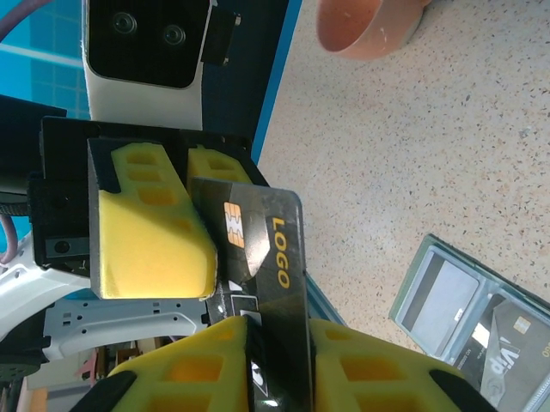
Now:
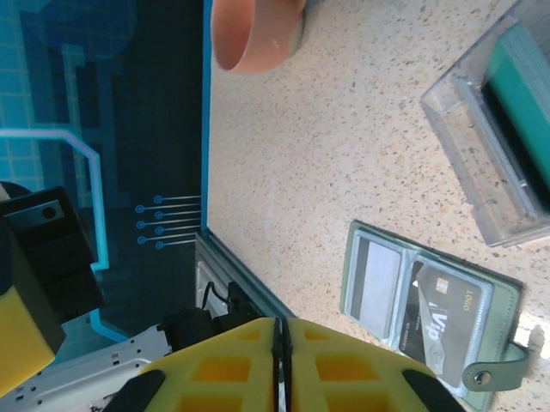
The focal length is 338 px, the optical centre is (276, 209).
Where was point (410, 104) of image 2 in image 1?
[534, 135]
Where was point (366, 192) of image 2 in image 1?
[451, 211]
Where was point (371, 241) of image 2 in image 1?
[447, 261]
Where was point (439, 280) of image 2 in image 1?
[520, 319]
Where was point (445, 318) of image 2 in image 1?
[516, 356]
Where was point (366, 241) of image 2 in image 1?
[440, 259]
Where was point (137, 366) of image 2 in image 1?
[175, 319]
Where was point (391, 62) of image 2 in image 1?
[523, 85]
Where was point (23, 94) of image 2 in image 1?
hidden
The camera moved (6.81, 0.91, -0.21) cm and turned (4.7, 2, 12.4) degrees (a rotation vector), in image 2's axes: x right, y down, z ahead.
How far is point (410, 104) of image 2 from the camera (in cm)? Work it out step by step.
In image 1: (534, 135)
Lens distortion: small
Without the rotation = (534, 135) rotated by (-4.7, -2, -12.4) degrees = (493, 115)
Parallax in x = 493 - 410 = 83 px
Pixels from centre = 493 - 276 = 217 px
Depth = (focal length * move right - pixels from centre * move ahead) / parallax = (338 * 6.81 - 217 * (-0.21)) / 83 = (2301.78 - (-45.57)) / 83 = 2347.35 / 83 = 28.3 cm
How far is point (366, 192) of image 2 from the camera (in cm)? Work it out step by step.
In image 1: (451, 211)
Lens distortion: small
Without the rotation = (451, 211) rotated by (-4.7, -2, -12.4) degrees = (436, 203)
Parallax in x = 436 - 366 = 70 px
Pixels from centre = 436 - 276 = 160 px
Depth = (focal length * move right - pixels from centre * move ahead) / parallax = (338 * 6.81 - 160 * (-0.21)) / 70 = (2301.78 - (-33.6)) / 70 = 2335.38 / 70 = 33.4 cm
